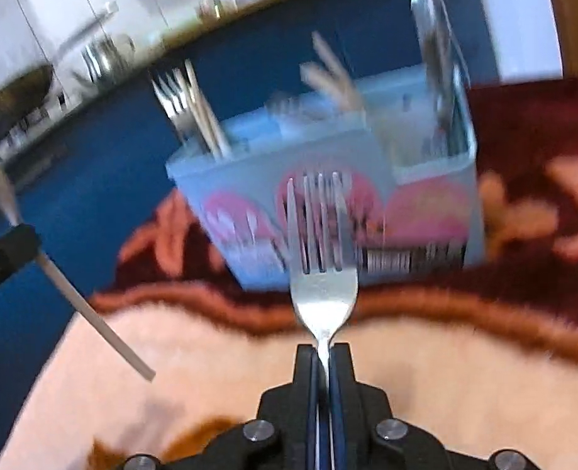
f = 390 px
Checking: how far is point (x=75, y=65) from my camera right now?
97.1cm
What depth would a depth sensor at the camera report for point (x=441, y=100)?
21.0cm
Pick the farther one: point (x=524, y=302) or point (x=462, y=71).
point (x=462, y=71)
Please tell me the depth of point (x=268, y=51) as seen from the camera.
80.5cm
